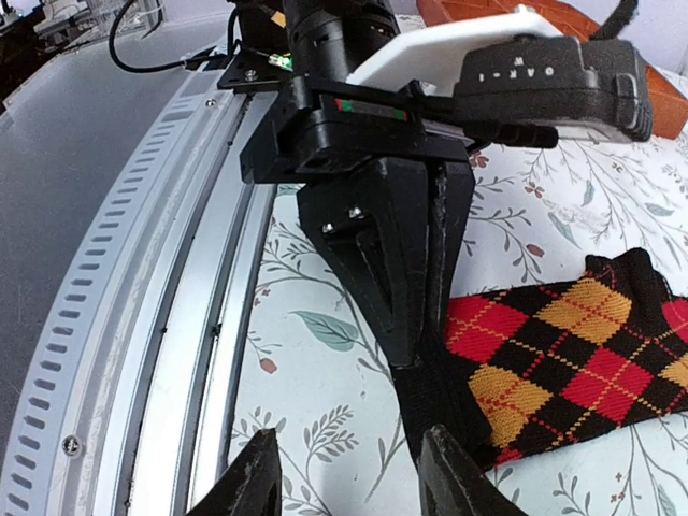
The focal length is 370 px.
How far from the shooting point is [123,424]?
13.5cm

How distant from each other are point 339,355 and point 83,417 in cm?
13.1

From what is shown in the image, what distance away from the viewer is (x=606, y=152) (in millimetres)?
253

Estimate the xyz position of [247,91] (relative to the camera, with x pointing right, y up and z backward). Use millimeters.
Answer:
(-89, 148, -301)

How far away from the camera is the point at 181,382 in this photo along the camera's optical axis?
15.0 cm

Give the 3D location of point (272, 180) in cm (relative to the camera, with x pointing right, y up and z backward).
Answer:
(-2.9, 3.0, -14.0)

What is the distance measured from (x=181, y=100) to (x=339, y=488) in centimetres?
33.5

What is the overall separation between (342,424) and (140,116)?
315mm

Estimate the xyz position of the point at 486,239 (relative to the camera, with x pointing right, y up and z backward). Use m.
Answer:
(0.079, 0.009, -0.197)

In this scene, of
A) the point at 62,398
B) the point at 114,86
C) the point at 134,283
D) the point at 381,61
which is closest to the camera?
the point at 381,61

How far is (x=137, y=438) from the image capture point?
5.23 inches

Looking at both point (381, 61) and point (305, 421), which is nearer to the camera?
point (381, 61)

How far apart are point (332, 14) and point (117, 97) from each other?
12.40 inches

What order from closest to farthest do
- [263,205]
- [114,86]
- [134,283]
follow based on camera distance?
[134,283]
[263,205]
[114,86]

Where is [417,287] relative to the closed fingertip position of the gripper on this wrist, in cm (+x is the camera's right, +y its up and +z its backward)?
(2.4, 4.1, -3.6)

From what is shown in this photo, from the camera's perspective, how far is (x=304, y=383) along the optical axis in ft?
0.496

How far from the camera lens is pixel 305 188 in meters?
0.159

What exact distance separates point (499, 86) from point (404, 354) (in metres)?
0.100

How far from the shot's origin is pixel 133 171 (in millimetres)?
240

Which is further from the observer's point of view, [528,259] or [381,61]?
[528,259]

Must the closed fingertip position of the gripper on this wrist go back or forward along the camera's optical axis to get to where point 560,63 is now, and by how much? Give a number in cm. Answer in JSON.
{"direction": "back", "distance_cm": 2.8}

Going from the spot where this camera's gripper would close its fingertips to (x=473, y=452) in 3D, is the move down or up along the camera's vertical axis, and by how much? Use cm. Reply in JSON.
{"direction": "down", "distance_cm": 2.2}

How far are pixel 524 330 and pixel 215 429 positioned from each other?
14.3 centimetres

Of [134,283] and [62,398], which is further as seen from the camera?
[134,283]

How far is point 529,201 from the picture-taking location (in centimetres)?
21.5

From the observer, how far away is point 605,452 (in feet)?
0.399

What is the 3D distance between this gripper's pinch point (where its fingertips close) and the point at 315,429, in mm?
51
